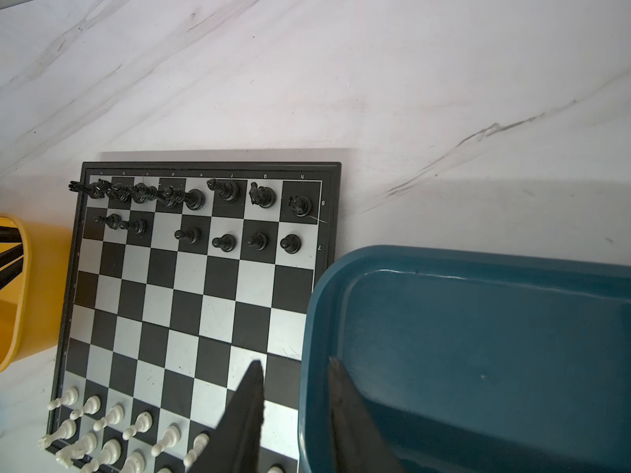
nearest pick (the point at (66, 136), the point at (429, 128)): the point at (429, 128)
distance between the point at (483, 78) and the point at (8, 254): 0.522 m
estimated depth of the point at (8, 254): 0.284 m
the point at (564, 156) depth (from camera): 0.206 m
